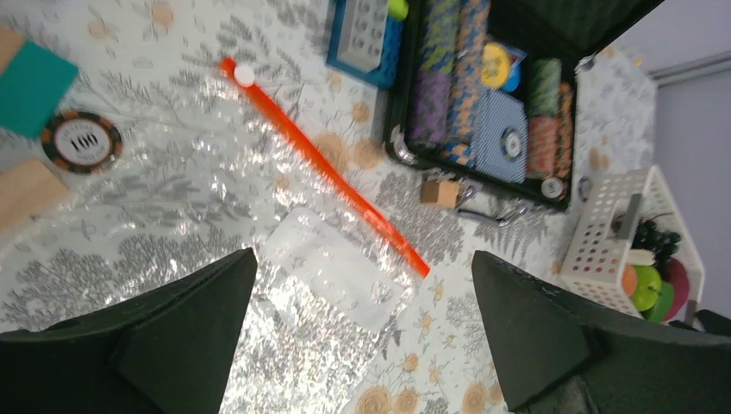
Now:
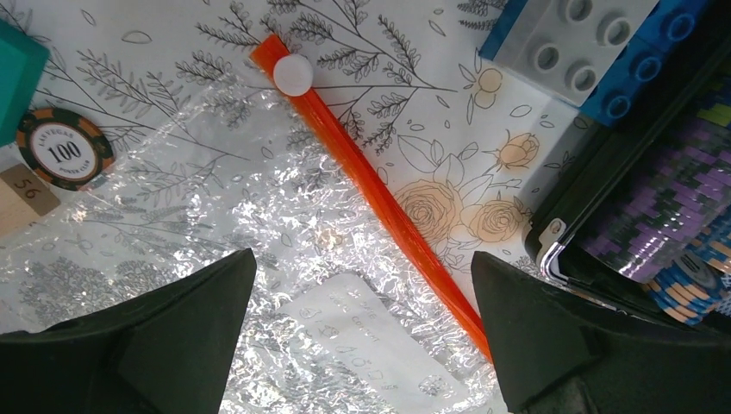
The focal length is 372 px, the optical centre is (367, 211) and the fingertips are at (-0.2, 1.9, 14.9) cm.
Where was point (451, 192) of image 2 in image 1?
[338, 139]
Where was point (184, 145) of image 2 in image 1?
[176, 130]
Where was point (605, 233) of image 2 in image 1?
[415, 126]
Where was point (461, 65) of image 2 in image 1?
[319, 72]
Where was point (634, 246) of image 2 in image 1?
[428, 124]
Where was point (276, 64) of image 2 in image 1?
[235, 69]
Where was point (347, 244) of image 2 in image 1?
[292, 184]
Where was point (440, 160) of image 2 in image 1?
[326, 121]
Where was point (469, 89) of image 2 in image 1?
[327, 83]
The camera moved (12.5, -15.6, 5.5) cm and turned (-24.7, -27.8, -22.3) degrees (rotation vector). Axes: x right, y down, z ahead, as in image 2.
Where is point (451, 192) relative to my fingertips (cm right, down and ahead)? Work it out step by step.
Same point in image 1: (338, 139)
Lens distortion: small
Corrected for the turn = (338, 139) rotated by (24.7, 27.8, 22.3) degrees = (623, -42)
Disparity in y = -42 - 192 = -234 px
Pixels from centre = -42 - 211 = -253 px
Depth = (focal length * move down - pixels from centre * move ahead) / disparity = (372 * (-15.6) - (-253) * 5.5) / (-234) = (-5803.2 - (-1391.5)) / (-234) = -4411.7 / (-234) = 18.9 cm
Right of the camera = (x - centre x) * depth / focal length = (451 - 367) * 18.9 / 372 = 4.3 cm
Down from the camera = (y - centre y) * depth / focal length = (192 - 211) * 18.9 / 372 = -1.0 cm
From the fingertips = (right, down, depth) - fingertips = (4.3, -1.0, 18.9) - (-0.2, 1.9, 14.9) = (4.5, -2.9, 4.0) cm
Would closing now pinch that exact spot? no
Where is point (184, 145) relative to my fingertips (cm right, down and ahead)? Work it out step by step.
Same point in image 1: (176, 130)
Lens distortion: small
Corrected for the turn = (176, 130) rotated by (24.7, 27.8, 22.3) degrees = (433, -92)
Disparity in x = 433 - 184 = 249 px
Pixels from centre = 433 - 367 = 66 px
Depth = (focal length * move right - pixels from centre * move ahead) / disparity = (372 * 12.5 - 66 * 5.5) / 249 = (4650 - 363) / 249 = 4287 / 249 = 17.2 cm
Right of the camera = (x - centre x) * depth / focal length = (184 - 367) * 17.2 / 372 = -8.5 cm
Down from the camera = (y - centre y) * depth / focal length = (145 - 211) * 17.2 / 372 = -3.1 cm
From the fingertips = (right, down, depth) - fingertips = (-8.5, -3.1, 17.2) - (-0.2, 1.9, 14.9) = (-8.3, -5.0, 2.3) cm
Would closing now pinch that exact spot? no
